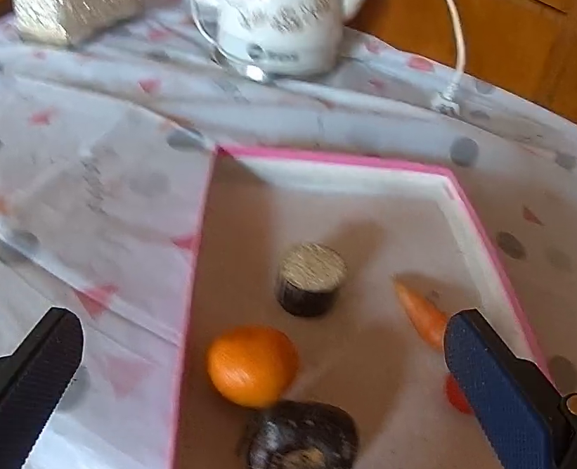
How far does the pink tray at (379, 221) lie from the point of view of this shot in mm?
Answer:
Around 313 millimeters
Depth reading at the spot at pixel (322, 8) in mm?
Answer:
Around 416 millimeters
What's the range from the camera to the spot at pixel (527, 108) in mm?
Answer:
Around 492 millimeters
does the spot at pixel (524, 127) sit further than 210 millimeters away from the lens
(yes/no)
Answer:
Yes
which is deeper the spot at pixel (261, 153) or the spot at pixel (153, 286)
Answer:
The spot at pixel (261, 153)
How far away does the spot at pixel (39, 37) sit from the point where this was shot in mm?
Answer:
Around 459 millimeters
